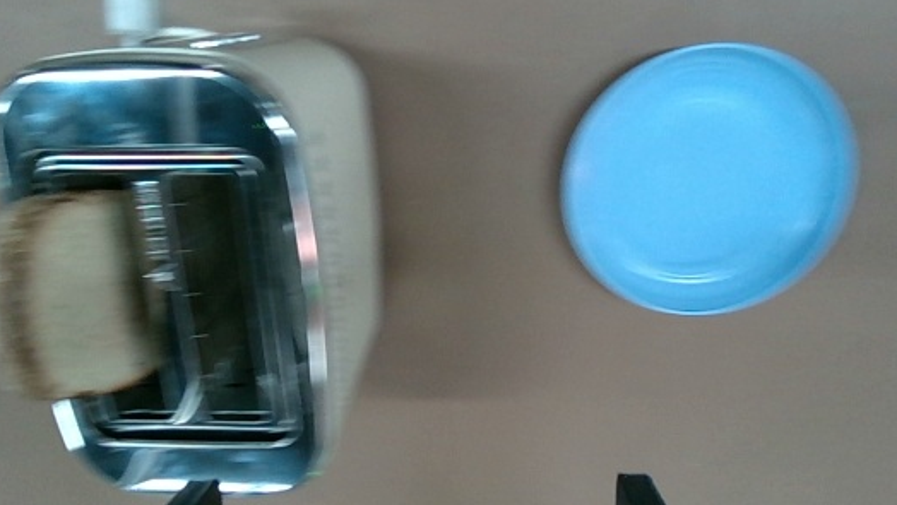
<question>Toward which side of the frame must the blue plate at column 709, row 170 be moved to get to the bread slice? Say left or right.</question>
<answer>Left</answer>
<question>Would 41 cm of travel straight ahead put the fingertips short of the blue plate at column 709, row 170? (Y/N)</question>
<answer>N</answer>
<question>In camera depth, does carrying the bread slice to the blue plate at column 709, row 170 take it farther from the lens or closer to the lens?</question>
<answer>Farther</answer>
<question>From the bread slice, which vertical direction in the image leads to the blue plate at column 709, row 170? Say up or down.</question>
<answer>Up</answer>
